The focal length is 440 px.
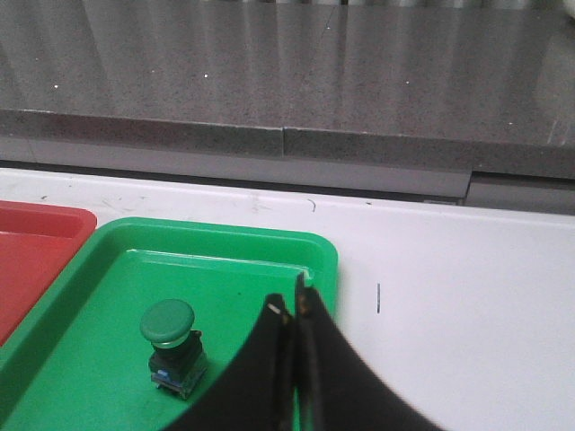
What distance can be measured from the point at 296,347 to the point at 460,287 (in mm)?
392

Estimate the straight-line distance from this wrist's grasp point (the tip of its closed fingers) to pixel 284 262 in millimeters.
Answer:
354

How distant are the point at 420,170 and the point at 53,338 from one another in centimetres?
42.9

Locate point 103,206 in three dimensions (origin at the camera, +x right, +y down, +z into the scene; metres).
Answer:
(-0.232, 0.001, 0.570)

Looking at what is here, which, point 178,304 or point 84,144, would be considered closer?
point 178,304

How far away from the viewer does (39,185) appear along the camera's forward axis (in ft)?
1.992

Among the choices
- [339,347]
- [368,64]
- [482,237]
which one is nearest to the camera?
[339,347]

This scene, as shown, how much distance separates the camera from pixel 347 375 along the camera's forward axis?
7.5cm

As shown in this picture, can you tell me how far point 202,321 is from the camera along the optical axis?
1.350 ft

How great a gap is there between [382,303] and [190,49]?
1.821 ft

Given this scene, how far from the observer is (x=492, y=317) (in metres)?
0.414

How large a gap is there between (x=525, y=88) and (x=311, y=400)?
2.175ft

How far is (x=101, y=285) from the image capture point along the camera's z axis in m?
0.449

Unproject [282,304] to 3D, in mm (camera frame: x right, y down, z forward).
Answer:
(-1, 24, 105)

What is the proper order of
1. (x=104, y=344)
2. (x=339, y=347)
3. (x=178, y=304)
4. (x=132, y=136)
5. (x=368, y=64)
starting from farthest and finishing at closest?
(x=368, y=64) > (x=132, y=136) > (x=104, y=344) > (x=178, y=304) > (x=339, y=347)

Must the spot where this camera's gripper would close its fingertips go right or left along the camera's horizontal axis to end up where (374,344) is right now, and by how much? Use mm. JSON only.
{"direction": "right", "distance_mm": 76}

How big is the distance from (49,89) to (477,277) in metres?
0.602

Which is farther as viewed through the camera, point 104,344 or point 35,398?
point 104,344

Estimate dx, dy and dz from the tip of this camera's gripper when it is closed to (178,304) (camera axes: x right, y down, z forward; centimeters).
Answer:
(-8.2, 4.2, 21.2)

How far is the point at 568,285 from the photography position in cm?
44.5

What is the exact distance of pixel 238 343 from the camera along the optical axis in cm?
39.1

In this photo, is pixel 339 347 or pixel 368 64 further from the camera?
pixel 368 64

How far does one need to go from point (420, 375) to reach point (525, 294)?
0.494 feet

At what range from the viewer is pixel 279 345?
0.086 meters

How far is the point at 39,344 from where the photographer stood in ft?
1.232

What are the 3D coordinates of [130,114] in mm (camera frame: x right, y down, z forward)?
(-195, -115, 562)

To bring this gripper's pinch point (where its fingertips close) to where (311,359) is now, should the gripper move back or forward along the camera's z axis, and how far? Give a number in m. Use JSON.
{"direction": "back", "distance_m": 0.035}
